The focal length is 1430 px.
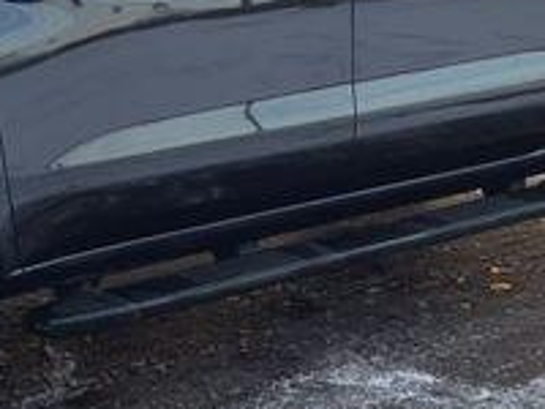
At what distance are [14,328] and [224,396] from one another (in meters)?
0.95

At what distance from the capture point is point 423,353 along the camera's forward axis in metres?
4.63

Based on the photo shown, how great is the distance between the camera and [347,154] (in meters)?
4.30

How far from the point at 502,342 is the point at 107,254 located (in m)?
1.46

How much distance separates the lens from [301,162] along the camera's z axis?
419 cm

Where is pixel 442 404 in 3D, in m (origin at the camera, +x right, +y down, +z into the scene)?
(0.47, 0.56, 4.19)

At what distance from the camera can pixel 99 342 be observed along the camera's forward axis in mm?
4717

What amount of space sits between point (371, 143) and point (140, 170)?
0.85m

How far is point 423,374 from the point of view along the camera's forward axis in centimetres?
443

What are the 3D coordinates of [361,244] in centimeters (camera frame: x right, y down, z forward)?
(27, 12, 448)

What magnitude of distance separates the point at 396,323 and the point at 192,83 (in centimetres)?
141

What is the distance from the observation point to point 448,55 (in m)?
4.52

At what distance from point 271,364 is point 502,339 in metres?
0.78

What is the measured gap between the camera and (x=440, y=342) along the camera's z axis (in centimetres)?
473

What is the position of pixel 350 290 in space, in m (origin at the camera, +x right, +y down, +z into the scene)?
(0.28, 0.31, 5.32)

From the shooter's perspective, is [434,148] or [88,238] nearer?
[88,238]

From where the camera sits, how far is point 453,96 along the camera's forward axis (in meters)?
4.56

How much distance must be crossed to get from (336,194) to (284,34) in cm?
58

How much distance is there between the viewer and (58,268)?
381 centimetres
